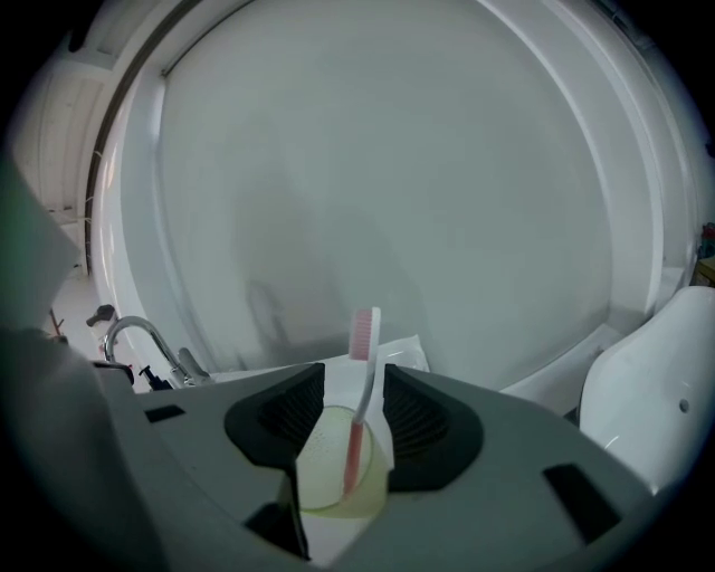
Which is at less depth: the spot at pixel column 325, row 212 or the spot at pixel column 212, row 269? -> the spot at pixel column 325, row 212
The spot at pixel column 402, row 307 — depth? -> 351 millimetres
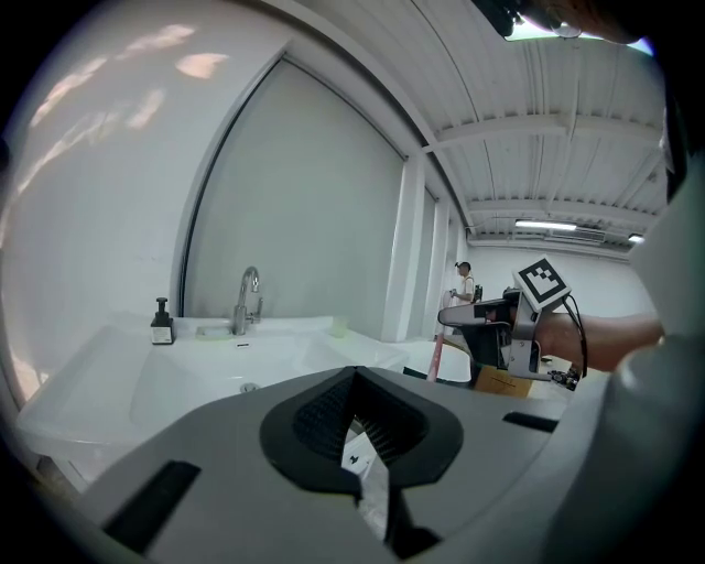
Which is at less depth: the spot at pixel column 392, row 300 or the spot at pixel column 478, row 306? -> the spot at pixel column 478, row 306
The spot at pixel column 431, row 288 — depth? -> 2164 millimetres
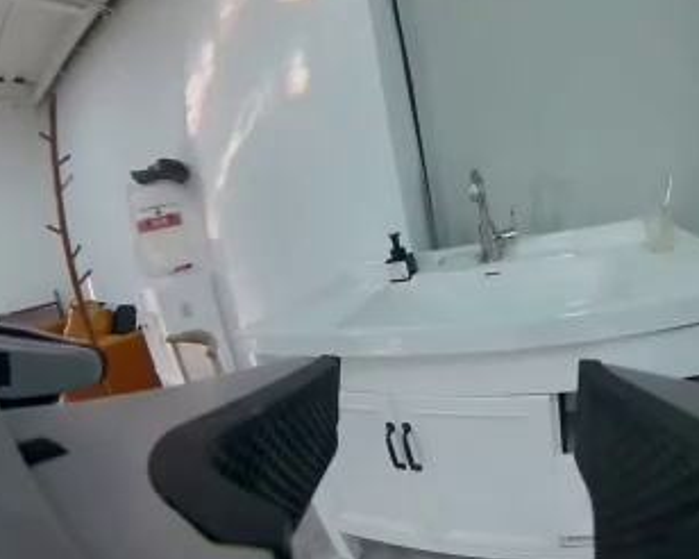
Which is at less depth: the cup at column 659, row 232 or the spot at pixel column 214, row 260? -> the cup at column 659, row 232
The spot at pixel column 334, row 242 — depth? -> 1218 millimetres
